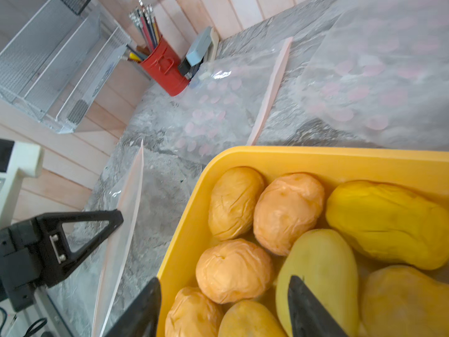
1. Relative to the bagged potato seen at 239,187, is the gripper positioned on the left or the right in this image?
Left.
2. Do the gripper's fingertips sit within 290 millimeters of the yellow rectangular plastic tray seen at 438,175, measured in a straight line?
Yes.
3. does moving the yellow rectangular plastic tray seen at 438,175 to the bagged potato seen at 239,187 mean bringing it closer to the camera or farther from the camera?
Farther.
